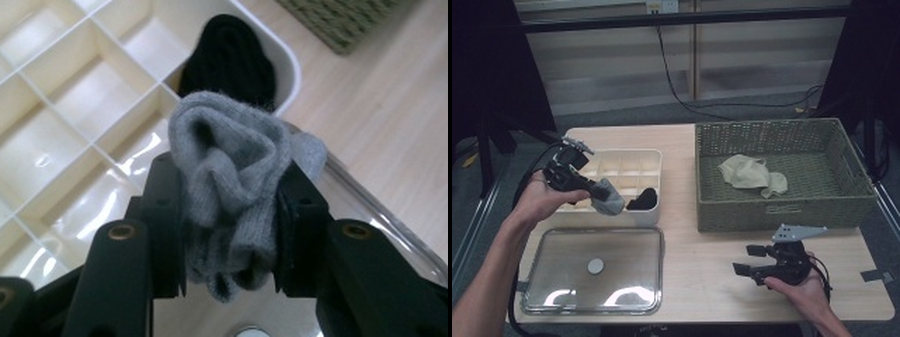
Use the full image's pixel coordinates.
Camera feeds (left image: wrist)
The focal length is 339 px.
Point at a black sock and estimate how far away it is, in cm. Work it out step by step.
Position in the image: (231, 58)
Edge pixels: (191, 53), (274, 68)
Size in the image = √((274 - 191)² + (68 - 53)²) = 84 px
Physical size ≈ 5.0 cm
Depth = focal length × physical size / size in the image = 339 × 5.0 / 84 = 20.2 cm
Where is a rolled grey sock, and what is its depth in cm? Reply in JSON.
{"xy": [232, 179], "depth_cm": 8.5}
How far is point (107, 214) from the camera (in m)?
0.235
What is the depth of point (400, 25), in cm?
31.3
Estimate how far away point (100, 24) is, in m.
0.218
